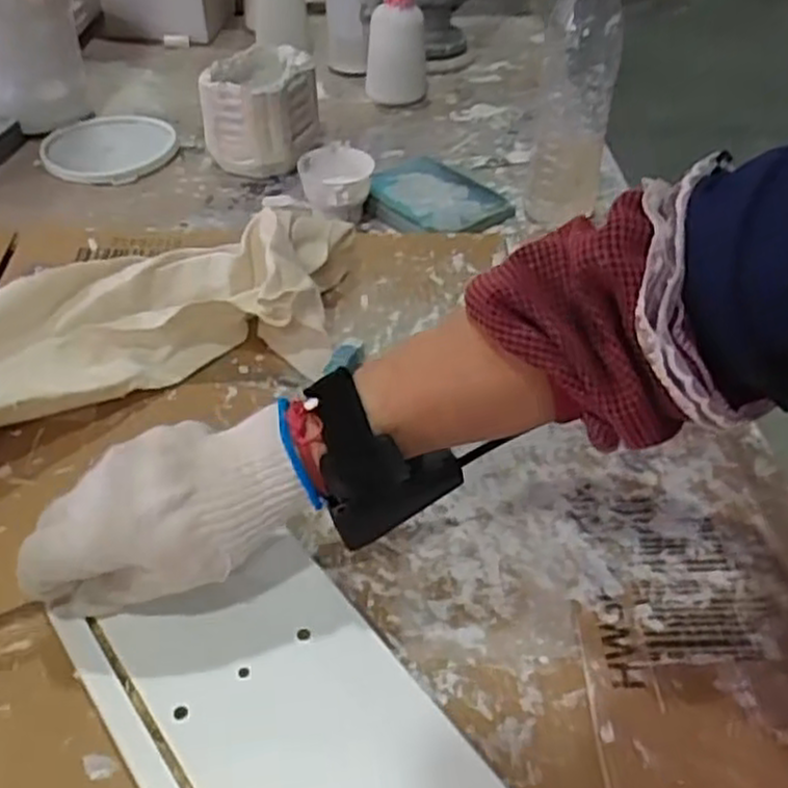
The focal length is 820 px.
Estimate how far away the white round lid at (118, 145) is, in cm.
78.9
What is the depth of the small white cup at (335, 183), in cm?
69.9
